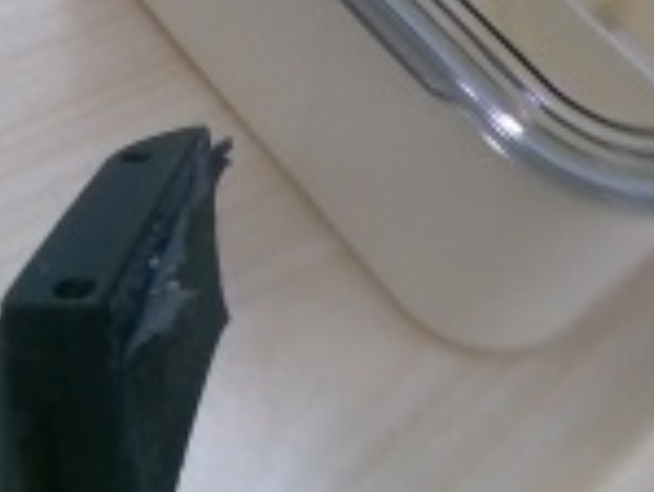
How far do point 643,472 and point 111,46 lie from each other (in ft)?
0.514

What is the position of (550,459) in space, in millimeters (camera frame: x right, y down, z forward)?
(47, 44, 202)

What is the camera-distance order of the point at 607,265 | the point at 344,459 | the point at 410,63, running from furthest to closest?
the point at 344,459, the point at 607,265, the point at 410,63

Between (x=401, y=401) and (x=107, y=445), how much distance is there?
0.132m

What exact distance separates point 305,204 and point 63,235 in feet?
0.458

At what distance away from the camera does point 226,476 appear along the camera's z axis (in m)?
0.189

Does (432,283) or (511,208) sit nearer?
(511,208)

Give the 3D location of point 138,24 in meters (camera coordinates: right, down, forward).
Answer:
(-0.047, -0.056, 0.238)

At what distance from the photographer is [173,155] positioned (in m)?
0.095

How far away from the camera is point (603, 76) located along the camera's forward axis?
197 mm

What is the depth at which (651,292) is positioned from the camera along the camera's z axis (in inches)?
8.90

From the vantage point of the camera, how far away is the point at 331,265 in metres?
0.214

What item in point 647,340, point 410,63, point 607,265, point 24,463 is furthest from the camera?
point 647,340

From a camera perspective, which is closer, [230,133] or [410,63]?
[410,63]

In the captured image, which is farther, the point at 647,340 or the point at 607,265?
the point at 647,340

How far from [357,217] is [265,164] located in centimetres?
3.4

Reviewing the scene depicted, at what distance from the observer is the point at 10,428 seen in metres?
0.067

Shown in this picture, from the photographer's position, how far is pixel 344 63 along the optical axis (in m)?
0.170

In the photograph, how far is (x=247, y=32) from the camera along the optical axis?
195mm

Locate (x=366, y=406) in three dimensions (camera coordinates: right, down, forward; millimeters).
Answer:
(8, 32, 201)

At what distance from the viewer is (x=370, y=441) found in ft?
0.647

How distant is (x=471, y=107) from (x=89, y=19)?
129mm
